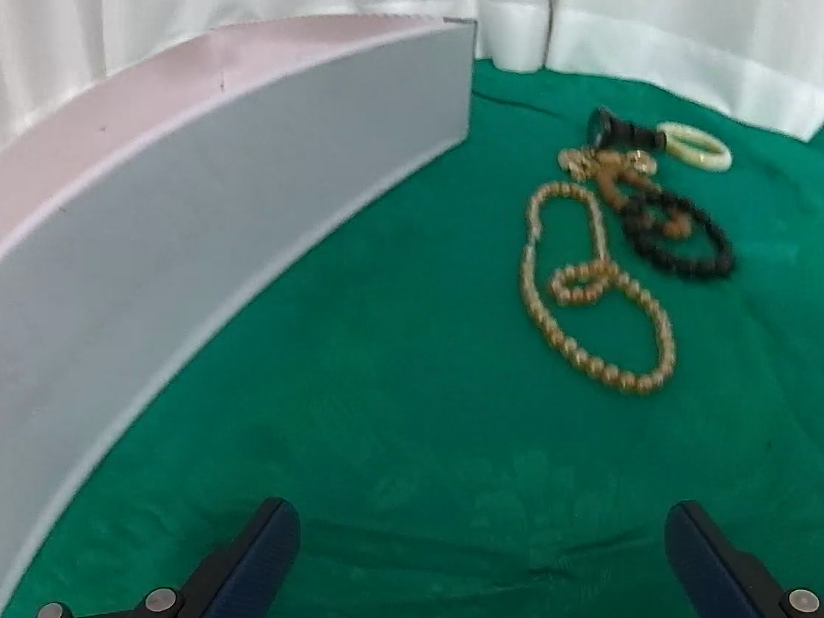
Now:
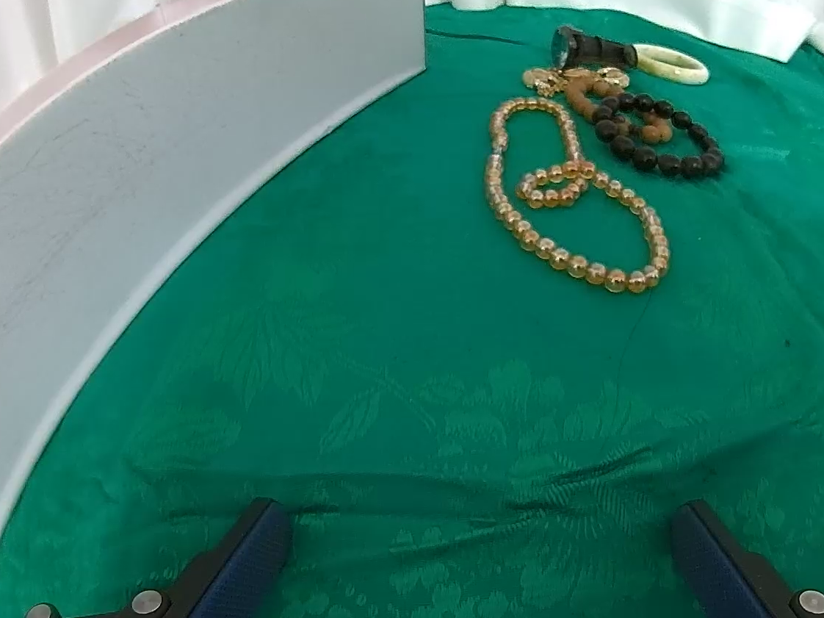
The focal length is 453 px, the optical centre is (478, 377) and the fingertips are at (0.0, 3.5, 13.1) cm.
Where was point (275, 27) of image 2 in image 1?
[338, 97]
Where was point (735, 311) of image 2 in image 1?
[726, 414]
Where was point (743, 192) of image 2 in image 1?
[749, 293]
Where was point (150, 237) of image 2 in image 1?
[210, 289]
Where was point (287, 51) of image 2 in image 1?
[347, 121]
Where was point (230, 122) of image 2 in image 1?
[290, 186]
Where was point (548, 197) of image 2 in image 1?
[575, 295]
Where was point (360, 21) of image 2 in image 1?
[415, 93]
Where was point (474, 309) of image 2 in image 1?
[504, 401]
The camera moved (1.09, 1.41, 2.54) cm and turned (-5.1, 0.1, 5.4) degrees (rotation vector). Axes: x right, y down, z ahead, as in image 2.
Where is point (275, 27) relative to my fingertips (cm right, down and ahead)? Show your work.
In image 1: (338, 97)
Lens distortion: too large to triangulate
Estimated depth: about 14.2 cm
Right of the camera: about -9.2 cm
Down from the camera: about -15.7 cm
From the fingertips = (right, down, depth) - fingertips = (-9.2, -15.7, 14.2) - (0.0, 3.5, 13.1) = (-9.2, -19.2, 1.1) cm
Between the fingers? no
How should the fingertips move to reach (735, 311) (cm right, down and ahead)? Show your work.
In image 1: (726, 414)
Lens distortion: too large to triangulate
Estimated depth: about 14.3 cm
Right of the camera: about 9.3 cm
Down from the camera: about -2.4 cm
From the fingertips = (right, down, depth) - fingertips = (9.3, -2.4, 14.3) - (0.0, 3.5, 13.1) = (9.3, -5.9, 1.2) cm
Between the fingers? no
